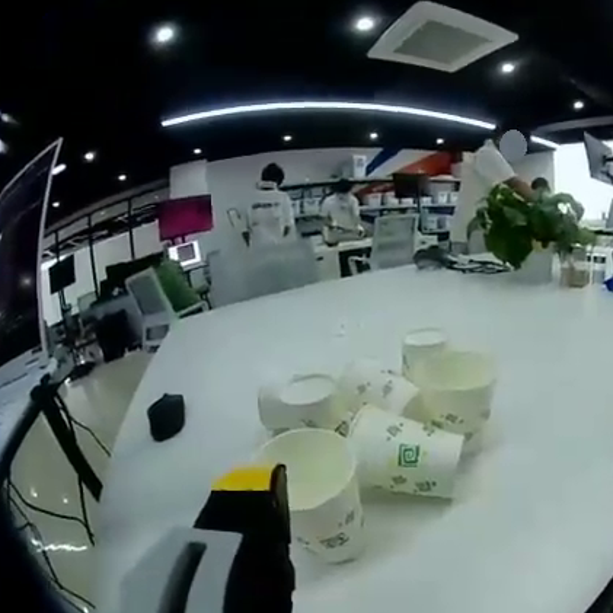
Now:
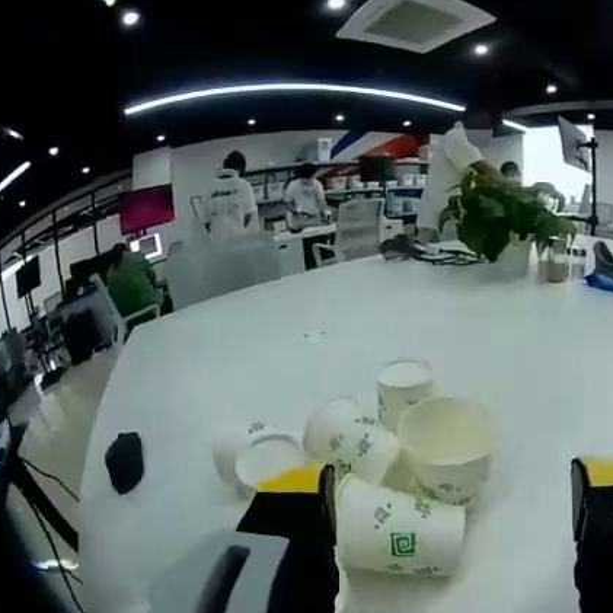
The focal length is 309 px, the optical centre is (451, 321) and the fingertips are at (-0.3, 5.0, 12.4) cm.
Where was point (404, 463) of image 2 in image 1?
[419, 403]
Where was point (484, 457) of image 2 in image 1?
[484, 388]
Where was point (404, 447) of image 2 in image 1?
[420, 391]
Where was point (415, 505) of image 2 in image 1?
[423, 428]
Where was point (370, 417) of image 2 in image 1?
[394, 371]
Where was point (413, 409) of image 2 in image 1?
[430, 359]
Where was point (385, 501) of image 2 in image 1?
[398, 422]
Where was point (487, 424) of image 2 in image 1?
[490, 368]
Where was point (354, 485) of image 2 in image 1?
[372, 413]
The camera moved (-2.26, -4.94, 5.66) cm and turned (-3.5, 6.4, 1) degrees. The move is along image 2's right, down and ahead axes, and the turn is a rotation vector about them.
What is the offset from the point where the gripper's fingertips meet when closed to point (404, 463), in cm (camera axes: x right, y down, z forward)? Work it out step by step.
Same point in image 1: (419, 403)
Lens distortion: too large to triangulate
Estimated depth ≈ 23.2 cm
Right of the camera ≈ -3.9 cm
Down from the camera ≈ 11.7 cm
Offset = (right, down, depth) - fingertips = (-3.9, 11.7, 23.2) - (-0.3, 5.0, 12.4) = (-3.6, 6.7, 10.8) cm
Would closing now pinch that exact spot? no
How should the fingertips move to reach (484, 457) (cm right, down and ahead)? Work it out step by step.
Same point in image 1: (484, 388)
Lens distortion: too large to triangulate
Estimated depth ≈ 18.6 cm
Right of the camera ≈ 2.1 cm
Down from the camera ≈ 8.9 cm
Offset = (right, down, depth) - fingertips = (2.1, 8.9, 18.6) - (-0.3, 5.0, 12.4) = (2.4, 3.9, 6.2) cm
Would closing now pinch that exact spot? no
